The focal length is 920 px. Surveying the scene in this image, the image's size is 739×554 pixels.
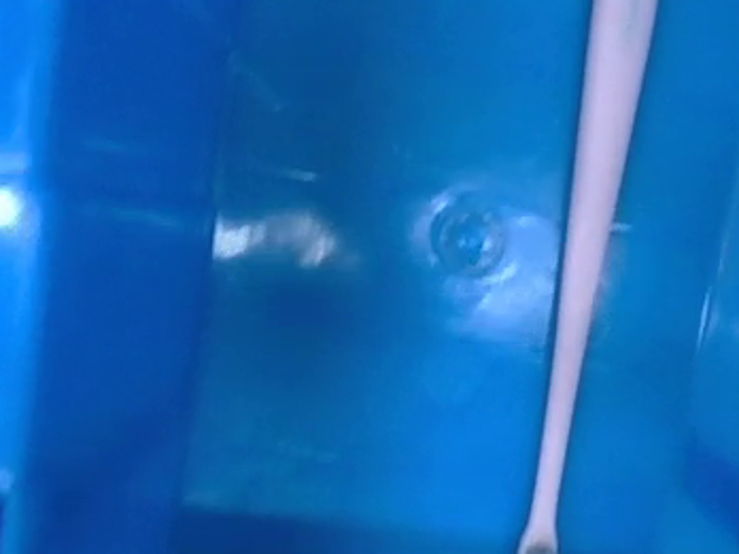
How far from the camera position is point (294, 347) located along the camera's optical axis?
230mm

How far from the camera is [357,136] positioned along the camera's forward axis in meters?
0.227

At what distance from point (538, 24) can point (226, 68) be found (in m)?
0.075

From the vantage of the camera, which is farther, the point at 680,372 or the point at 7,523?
the point at 680,372

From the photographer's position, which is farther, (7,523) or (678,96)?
(678,96)

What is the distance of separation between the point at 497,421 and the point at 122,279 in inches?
4.34

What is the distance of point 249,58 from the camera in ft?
0.740

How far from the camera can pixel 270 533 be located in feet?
0.764

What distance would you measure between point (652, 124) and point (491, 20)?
0.047m

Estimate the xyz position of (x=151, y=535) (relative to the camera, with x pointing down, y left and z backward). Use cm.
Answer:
(5.8, 4.8, -20.7)

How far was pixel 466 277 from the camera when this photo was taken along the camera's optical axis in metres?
0.229

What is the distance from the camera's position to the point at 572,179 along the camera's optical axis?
227 millimetres

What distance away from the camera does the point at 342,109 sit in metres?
0.226

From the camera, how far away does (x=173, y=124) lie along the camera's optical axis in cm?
17.6

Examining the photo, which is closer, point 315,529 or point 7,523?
point 7,523

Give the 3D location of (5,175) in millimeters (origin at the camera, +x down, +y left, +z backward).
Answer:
(-12, 44, -119)

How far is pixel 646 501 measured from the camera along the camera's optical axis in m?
0.231

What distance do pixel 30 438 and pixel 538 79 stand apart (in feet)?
0.492

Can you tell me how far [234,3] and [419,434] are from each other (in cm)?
11.0

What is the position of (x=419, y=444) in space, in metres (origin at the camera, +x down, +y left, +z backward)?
(0.043, -0.013, -0.231)

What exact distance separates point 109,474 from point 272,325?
7.3cm
